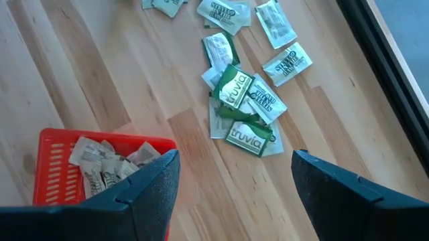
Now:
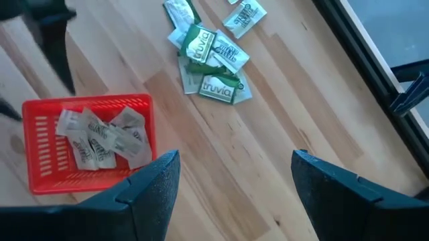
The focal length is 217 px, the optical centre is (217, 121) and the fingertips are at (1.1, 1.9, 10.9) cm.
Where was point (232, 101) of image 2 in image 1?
[261, 153]
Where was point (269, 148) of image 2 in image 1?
[295, 211]
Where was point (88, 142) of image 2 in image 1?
[100, 175]
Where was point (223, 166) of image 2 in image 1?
[240, 222]
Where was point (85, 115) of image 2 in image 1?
[102, 146]
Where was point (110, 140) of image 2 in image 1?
[122, 176]
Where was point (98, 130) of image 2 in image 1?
[112, 163]
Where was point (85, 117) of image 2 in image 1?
[102, 148]
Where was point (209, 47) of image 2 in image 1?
[244, 91]
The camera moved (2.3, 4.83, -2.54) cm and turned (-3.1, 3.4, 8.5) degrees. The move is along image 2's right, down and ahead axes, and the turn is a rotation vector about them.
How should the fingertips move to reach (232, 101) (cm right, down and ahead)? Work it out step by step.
In image 1: (261, 153)
Lens distortion: small
Without the rotation = (261, 153) rotated by (3.1, -3.4, -8.5) degrees = (251, 135)
Shift in y = 135 - 101 = 34 px
Pixels from centre = 135 - 121 = 14 px
Depth = (focal length * move down - pixels from centre * move ahead) / shift = (217 * 4.83 - 14 * (-2.54)) / 34 = (1048.11 - (-35.56)) / 34 = 1083.67 / 34 = 31.9 cm
Right of the camera = (x - centre x) * depth / focal length = (232 - 217) * 31.9 / 217 = 2.2 cm
Down from the camera = (y - centre y) * depth / focal length = (101 - 121) * 31.9 / 217 = -2.9 cm
From the fingertips = (right, down, depth) - fingertips = (2.2, -2.9, 31.9) - (1.1, 1.9, 10.9) = (1.1, -4.8, 21.0) cm
If I closed now, would that point be between the fingertips? no
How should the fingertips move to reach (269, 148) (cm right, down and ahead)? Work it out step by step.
In image 1: (295, 211)
Lens distortion: small
Without the rotation = (295, 211) rotated by (3.1, -3.4, -8.5) degrees = (290, 185)
Shift in y = 185 - 148 = 37 px
Pixels from centre = 185 - 121 = 64 px
Depth = (focal length * move down - pixels from centre * move ahead) / shift = (217 * 4.83 - 64 * (-2.54)) / 37 = (1048.11 - (-162.56)) / 37 = 1210.67 / 37 = 32.7 cm
Right of the camera = (x - centre x) * depth / focal length = (269 - 217) * 32.7 / 217 = 7.8 cm
Down from the camera = (y - centre y) * depth / focal length = (148 - 121) * 32.7 / 217 = 4.1 cm
From the fingertips = (right, down, depth) - fingertips = (7.8, 4.1, 32.7) - (1.1, 1.9, 10.9) = (6.7, 2.2, 21.8) cm
If I closed now, would that point be between the fingertips? no
